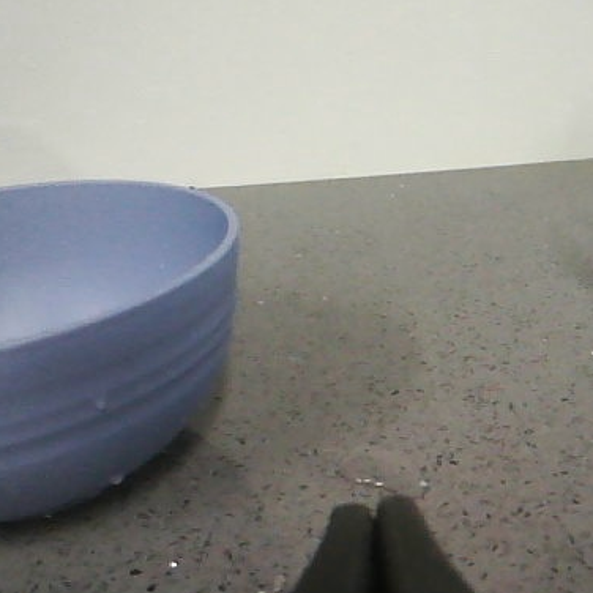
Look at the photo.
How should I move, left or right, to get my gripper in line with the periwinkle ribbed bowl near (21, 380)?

Left.

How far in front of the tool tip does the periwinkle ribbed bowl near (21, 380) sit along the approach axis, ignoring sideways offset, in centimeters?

7.1 cm.

